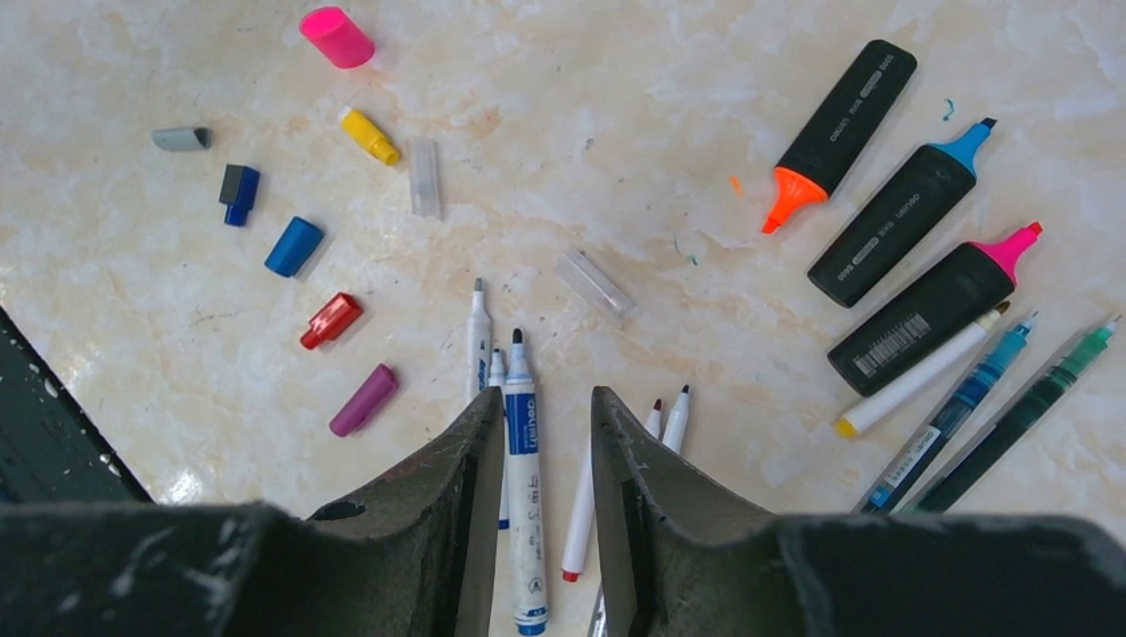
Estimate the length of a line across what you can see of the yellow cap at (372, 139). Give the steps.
Physical size ≈ 4.0 cm
Endpoints: (342, 113), (397, 161)
Size in pixels = √((397 − 342)² + (161 − 113)²) = 73 px
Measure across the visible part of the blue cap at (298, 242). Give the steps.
Physical size ≈ 3.2 cm
Endpoints: (278, 273), (311, 223)
Size in pixels = √((311 − 278)² + (273 − 223)²) = 60 px
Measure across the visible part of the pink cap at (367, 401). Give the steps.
Physical size ≈ 4.2 cm
Endpoints: (339, 434), (392, 373)
Size in pixels = √((392 − 339)² + (434 − 373)²) = 81 px
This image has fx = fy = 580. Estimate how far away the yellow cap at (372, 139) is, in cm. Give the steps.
Distance from the camera = focal length × physical size / size in pixels = 580 × 4.0 / 73 = 31.8 cm
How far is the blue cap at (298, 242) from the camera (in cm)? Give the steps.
Distance from the camera = focal length × physical size / size in pixels = 580 × 3.2 / 60 = 30.9 cm
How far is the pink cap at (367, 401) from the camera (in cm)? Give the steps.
Distance from the camera = focal length × physical size / size in pixels = 580 × 4.2 / 81 = 30.1 cm
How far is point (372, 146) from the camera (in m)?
0.299
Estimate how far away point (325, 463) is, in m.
0.298
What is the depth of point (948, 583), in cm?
3.3
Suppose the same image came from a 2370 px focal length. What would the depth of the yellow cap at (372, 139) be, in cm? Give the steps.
Distance from the camera = focal length × physical size / size in pixels = 2370 × 4.0 / 73 = 129.9 cm
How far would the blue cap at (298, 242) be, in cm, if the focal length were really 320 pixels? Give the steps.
Distance from the camera = focal length × physical size / size in pixels = 320 × 3.2 / 60 = 17.1 cm
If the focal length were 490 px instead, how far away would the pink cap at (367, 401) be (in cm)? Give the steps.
Distance from the camera = focal length × physical size / size in pixels = 490 × 4.2 / 81 = 25.4 cm
